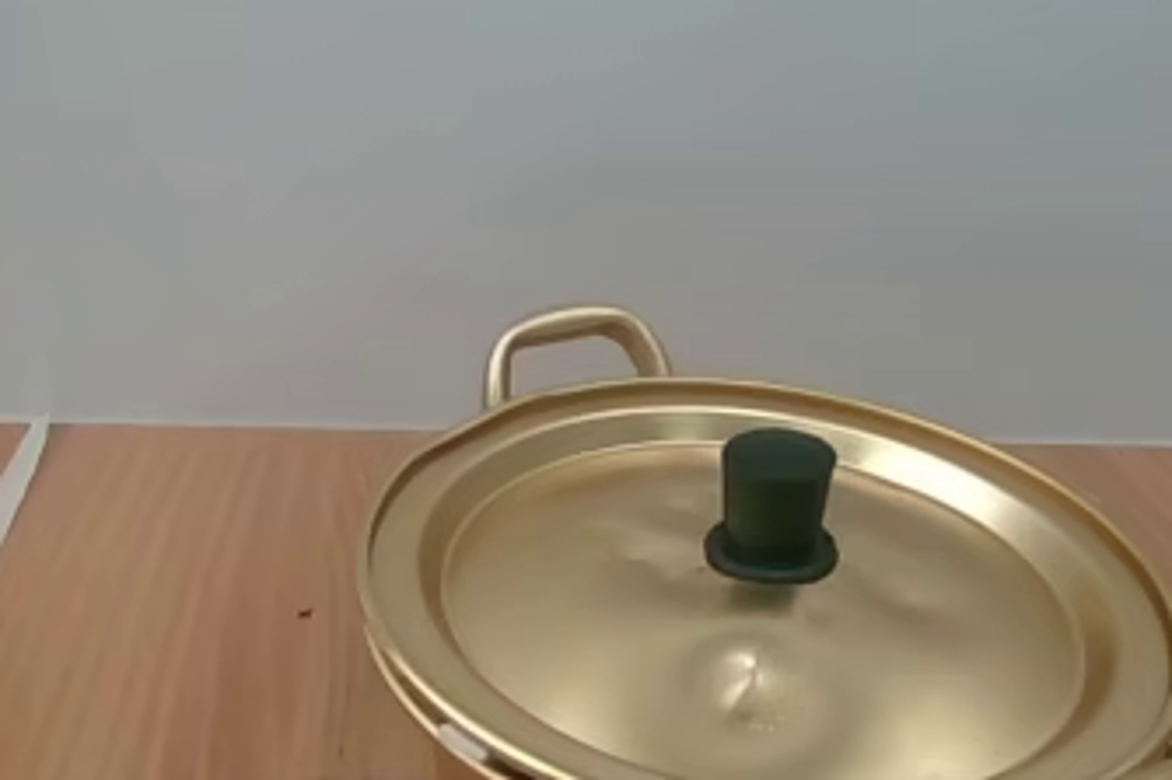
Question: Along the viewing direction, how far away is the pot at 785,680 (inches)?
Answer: 10.1 in.

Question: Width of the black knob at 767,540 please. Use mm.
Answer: 19 mm.

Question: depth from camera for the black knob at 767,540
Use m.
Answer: 0.276 m.

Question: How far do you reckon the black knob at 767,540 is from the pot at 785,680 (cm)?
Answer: 3.3 cm.

